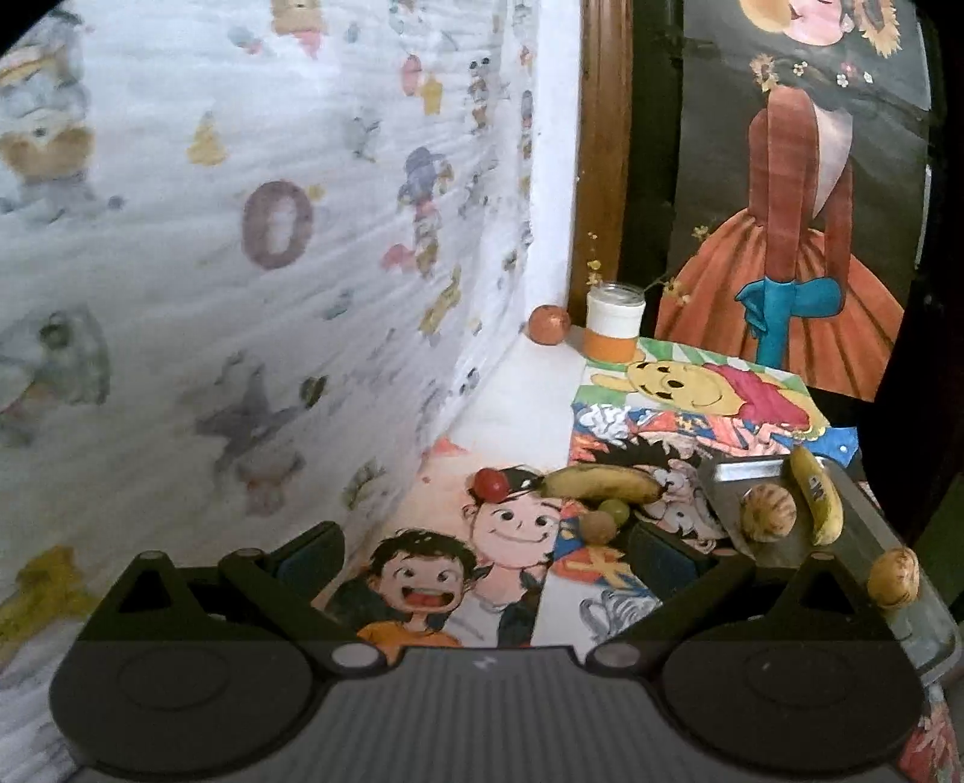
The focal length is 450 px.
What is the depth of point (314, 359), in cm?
19.0
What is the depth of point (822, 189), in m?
0.623
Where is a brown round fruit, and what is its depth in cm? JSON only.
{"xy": [598, 527], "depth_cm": 32.6}
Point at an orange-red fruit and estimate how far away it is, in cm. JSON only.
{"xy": [550, 324], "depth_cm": 66.0}
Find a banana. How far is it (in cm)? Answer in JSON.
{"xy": [603, 482], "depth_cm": 36.8}
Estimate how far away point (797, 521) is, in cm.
34.9
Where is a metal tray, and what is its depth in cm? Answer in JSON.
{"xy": [748, 468], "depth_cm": 41.1}
